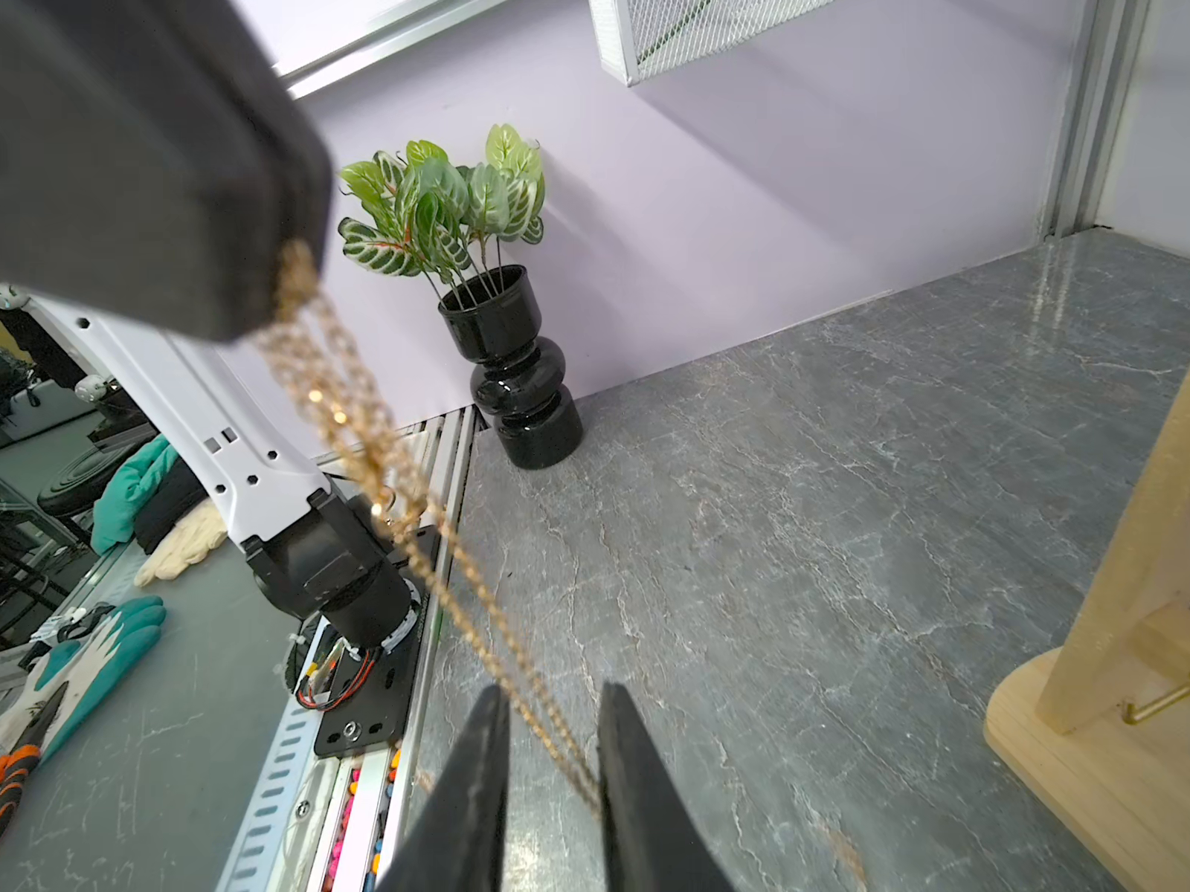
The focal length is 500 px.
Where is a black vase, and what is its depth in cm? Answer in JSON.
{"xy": [491, 317], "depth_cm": 44.6}
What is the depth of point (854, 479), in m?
0.390
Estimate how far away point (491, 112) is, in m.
0.493
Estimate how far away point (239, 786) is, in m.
0.375
